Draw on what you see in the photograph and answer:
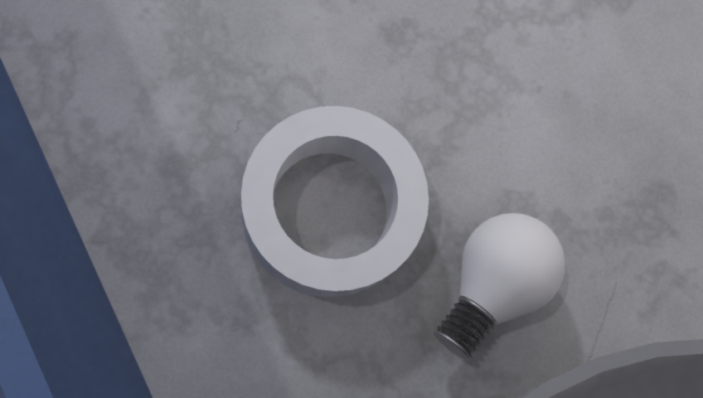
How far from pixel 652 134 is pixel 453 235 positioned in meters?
0.067

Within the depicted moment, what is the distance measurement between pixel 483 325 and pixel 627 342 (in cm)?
4.9

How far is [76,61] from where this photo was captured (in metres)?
0.247

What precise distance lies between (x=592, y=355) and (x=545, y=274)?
0.125ft

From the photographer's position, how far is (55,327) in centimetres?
14.1

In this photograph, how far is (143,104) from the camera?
0.811 feet

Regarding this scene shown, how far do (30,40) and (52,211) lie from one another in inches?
2.60

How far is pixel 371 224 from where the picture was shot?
0.815ft

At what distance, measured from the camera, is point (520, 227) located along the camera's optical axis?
0.228m

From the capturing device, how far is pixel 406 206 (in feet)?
0.758

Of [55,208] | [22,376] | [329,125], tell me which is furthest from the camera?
[329,125]

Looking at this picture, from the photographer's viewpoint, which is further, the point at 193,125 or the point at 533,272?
the point at 193,125

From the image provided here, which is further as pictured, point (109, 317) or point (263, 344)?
point (263, 344)

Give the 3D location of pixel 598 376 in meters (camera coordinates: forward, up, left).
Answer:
(0.198, -0.039, -0.054)

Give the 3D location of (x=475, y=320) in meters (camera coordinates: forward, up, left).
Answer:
(0.229, -0.031, -0.031)

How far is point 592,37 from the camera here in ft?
0.877

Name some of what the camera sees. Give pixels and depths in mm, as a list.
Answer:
- bulb (501, 279): 225 mm

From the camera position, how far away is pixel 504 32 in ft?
0.867
